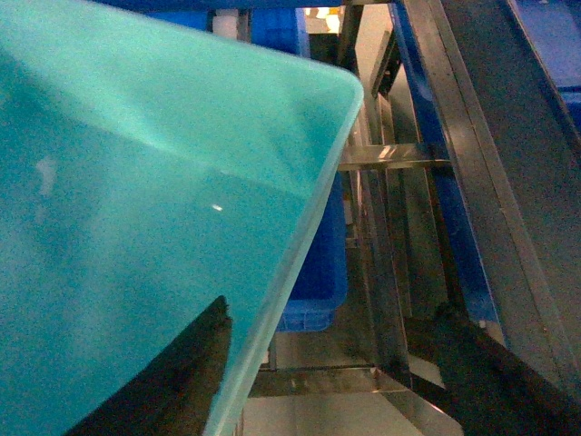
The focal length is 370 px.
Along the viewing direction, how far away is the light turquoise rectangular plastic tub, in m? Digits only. 0.246
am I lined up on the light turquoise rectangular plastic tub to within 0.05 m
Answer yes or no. no
